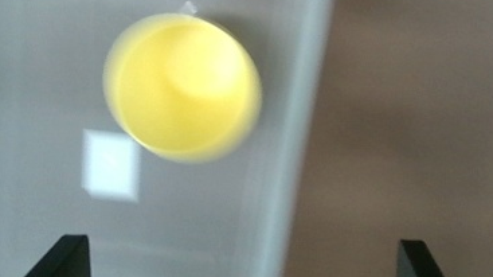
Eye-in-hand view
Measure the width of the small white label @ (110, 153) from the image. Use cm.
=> roughly 4.0 centimetres
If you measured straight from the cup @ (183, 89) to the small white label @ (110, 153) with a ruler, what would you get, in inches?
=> roughly 2.8 inches
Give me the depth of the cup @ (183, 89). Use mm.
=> roughly 361 millimetres
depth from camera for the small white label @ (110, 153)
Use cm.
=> roughly 37.2 centimetres
